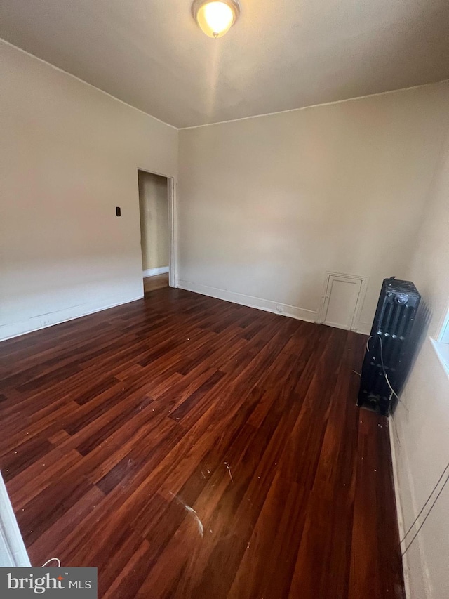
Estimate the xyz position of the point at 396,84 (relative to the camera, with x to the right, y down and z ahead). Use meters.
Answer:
(1.71, -2.13, 2.41)

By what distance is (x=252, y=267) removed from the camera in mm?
3811

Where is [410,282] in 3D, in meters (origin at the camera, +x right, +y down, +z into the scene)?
(1.48, -0.13, 1.93)

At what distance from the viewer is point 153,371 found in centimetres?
222

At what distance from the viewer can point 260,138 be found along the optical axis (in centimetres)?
333

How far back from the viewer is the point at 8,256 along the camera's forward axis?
8.13 ft

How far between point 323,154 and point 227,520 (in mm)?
3574

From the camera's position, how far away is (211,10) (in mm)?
1585

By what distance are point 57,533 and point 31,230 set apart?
2694mm

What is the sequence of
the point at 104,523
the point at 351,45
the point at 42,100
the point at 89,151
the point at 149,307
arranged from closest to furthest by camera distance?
the point at 104,523
the point at 351,45
the point at 42,100
the point at 89,151
the point at 149,307

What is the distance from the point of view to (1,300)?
2490 millimetres

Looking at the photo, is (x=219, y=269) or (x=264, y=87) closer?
(x=264, y=87)

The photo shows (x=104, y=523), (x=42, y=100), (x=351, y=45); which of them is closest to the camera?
(x=104, y=523)

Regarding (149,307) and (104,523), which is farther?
(149,307)

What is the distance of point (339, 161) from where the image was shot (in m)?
2.91

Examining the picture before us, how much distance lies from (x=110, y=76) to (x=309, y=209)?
2.67 metres

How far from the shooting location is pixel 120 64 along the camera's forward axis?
2.31 meters

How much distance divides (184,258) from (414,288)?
3568 mm

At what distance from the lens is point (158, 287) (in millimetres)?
4723

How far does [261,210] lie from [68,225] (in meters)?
2.53

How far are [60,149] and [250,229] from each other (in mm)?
2504

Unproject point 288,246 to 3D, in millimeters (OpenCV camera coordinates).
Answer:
(912, -748, 3439)

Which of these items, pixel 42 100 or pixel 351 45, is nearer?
pixel 351 45
